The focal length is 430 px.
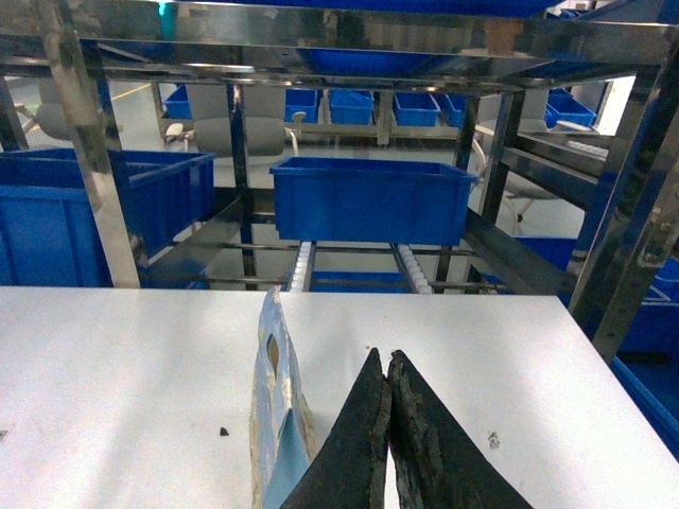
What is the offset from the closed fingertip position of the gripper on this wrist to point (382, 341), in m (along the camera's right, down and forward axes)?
(0.035, 0.072, 0.410)

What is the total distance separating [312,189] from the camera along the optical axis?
96.6 cm

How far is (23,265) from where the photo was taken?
64.9 cm

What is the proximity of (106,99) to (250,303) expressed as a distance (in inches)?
11.68

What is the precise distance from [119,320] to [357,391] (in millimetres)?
536

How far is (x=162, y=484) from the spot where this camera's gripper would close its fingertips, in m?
0.339

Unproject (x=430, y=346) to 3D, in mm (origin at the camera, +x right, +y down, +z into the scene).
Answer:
(101, 100, 511)

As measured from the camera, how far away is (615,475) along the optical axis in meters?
0.377

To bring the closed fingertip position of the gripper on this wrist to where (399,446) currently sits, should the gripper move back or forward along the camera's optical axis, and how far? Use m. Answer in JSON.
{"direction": "back", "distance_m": 0.019}

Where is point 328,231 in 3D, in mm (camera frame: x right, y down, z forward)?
(-42, -75, 1005)

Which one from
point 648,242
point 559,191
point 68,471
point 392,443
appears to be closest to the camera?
point 392,443

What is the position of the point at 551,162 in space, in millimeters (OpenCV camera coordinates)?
(451, -222, 928)

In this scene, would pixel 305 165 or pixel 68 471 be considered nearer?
pixel 68 471

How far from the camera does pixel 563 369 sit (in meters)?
0.490

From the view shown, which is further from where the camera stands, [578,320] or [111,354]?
[578,320]

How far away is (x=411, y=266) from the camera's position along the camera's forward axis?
87.3cm

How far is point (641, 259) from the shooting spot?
23.79 inches

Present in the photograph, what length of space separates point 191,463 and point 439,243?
77.6cm

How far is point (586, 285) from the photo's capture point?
628 mm

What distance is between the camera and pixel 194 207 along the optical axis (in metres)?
1.078

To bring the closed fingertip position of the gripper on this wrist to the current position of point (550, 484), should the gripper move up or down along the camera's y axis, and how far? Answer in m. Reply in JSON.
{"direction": "down", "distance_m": 0.170}

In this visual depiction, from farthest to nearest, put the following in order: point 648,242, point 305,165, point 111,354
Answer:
point 305,165, point 648,242, point 111,354

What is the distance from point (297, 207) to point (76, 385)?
62.4 cm

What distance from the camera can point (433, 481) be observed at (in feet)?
0.209

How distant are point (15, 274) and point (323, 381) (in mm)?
539

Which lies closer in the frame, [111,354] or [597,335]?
[111,354]

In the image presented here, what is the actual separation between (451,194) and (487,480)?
0.952 meters
